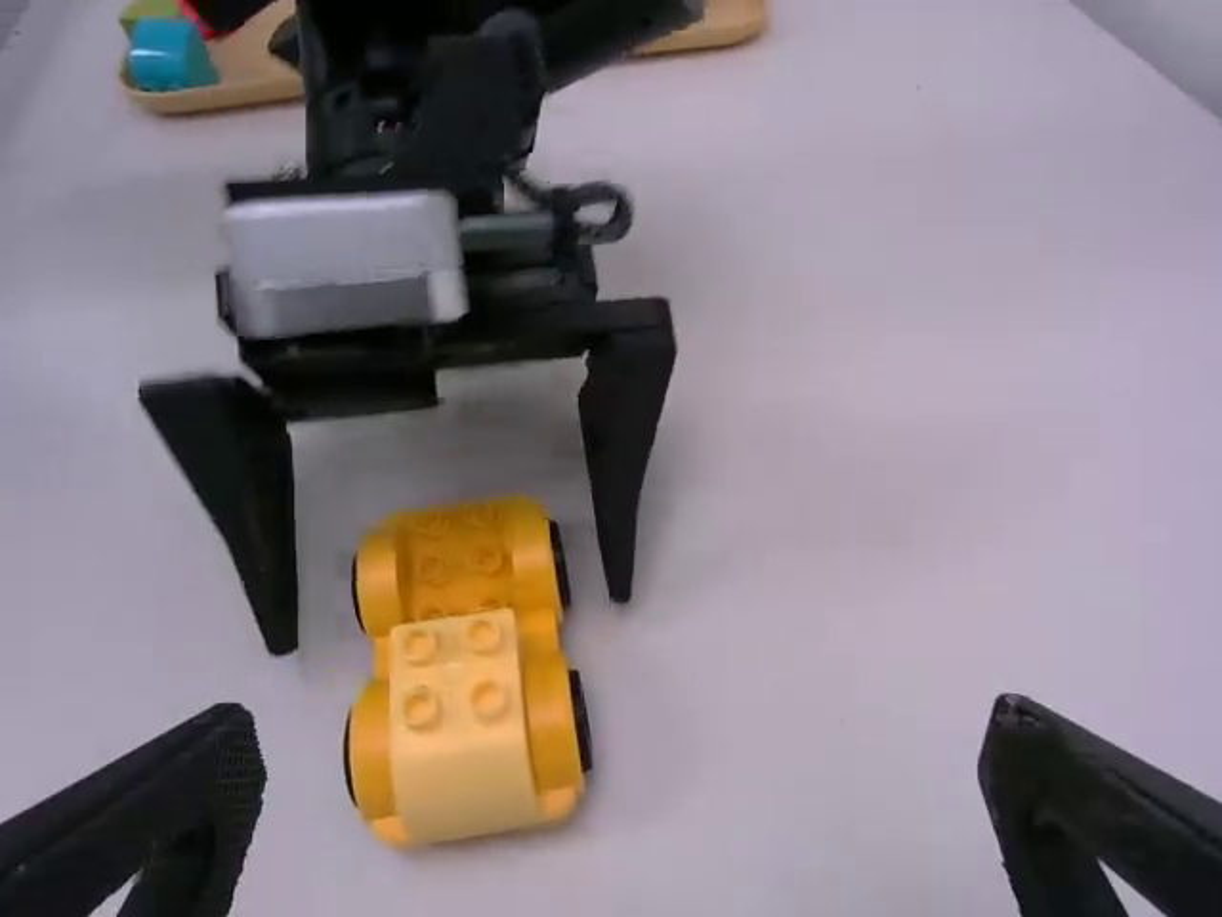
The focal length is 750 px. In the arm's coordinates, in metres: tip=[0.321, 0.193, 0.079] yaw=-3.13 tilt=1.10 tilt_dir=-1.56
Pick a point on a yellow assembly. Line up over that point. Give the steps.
Yellow assembly: at (468, 734)
Where the gripper would land: (623, 886)
Error right in the picture ~ -0.036 m
Error up in the picture ~ 0.026 m
Picture right, in the arm's axes = (cos(yaw), sin(yaw)) = (cos(-3.13), sin(-3.13)) = (-1.000, -0.012)
Picture up, in the arm's axes = (-sin(yaw), cos(yaw)) = (0.012, -1.000)
Move = error right * picture right + error up * picture up = -0.036 * (-1.000, -0.012) + 0.026 * (0.012, -1.000) = (0.036, -0.026) m
New position = tip + move = (0.321, 0.193) + (0.036, -0.026) = (0.357, 0.167) m
Distance to move = sqrt(0.036**2 + (-0.026)**2) = 0.044 m
Lined up already (within 0.02 m)? 0.044 >= 0.02, so no
